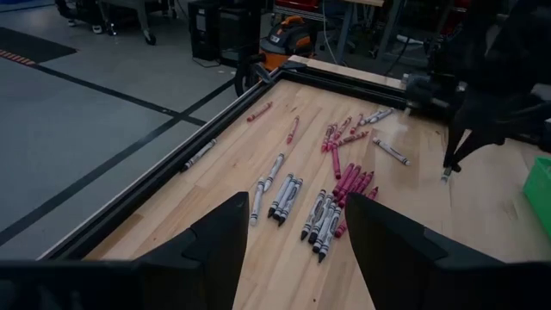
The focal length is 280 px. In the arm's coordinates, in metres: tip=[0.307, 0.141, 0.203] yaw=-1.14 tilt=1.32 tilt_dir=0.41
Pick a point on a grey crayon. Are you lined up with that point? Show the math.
Grey crayon: at (289, 176)
Spot straight below the gripper: below the picture
Gap right in the picture ≈ 0.021 m
Gap up in the picture ≈ 0.250 m
Picture right, in the arm's axes = (cos(yaw), sin(yaw)) = (cos(-1.14), sin(-1.14)) = (0.418, -0.909)
Picture up, in the arm's axes = (-sin(yaw), cos(yaw)) = (0.909, 0.418)
Move = gap right · picture right + gap up · picture up = 0.021 · (0.418, -0.909) + 0.250 · (0.909, 0.418) = (0.236, 0.085) m
Target = tip + move = (0.307, 0.141) + (0.236, 0.085) = (0.543, 0.226) m
Length of the move = √(0.236² + 0.085²) = 0.251 m
Lined up (within 0.02 m)? 0.251 ≥ 0.02, so no
